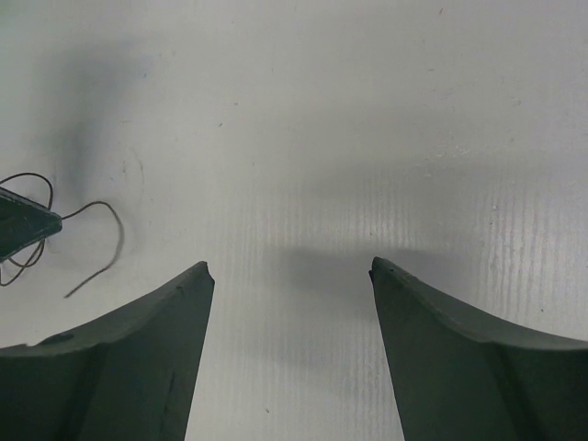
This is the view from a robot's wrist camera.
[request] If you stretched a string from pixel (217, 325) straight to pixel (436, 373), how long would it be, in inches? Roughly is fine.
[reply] 7 inches or so.
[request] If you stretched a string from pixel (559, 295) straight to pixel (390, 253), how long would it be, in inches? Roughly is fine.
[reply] 3 inches or so.
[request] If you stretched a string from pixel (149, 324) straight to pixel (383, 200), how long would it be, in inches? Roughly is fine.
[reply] 6 inches or so.
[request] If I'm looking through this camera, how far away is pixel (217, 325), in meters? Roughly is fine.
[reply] Looks like 0.23 meters.
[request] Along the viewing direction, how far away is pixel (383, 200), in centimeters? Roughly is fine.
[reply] 20 centimeters.
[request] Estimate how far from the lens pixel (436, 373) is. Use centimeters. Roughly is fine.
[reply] It's 8 centimeters away.
